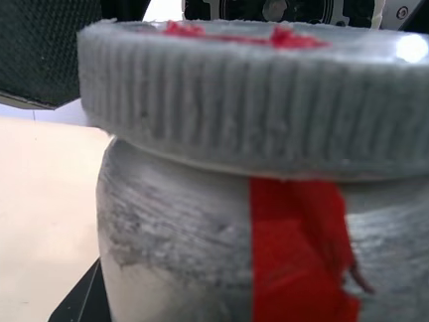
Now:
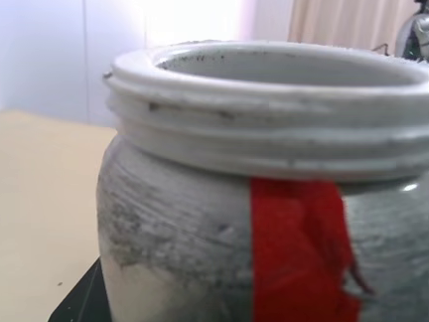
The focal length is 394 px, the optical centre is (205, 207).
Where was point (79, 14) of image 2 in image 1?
hidden
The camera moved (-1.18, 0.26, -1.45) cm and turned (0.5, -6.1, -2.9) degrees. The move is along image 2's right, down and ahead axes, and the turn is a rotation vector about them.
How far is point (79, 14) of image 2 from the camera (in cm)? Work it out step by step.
Same point in image 1: hidden, so can't triangulate
Estimated depth ≈ 83.8 cm
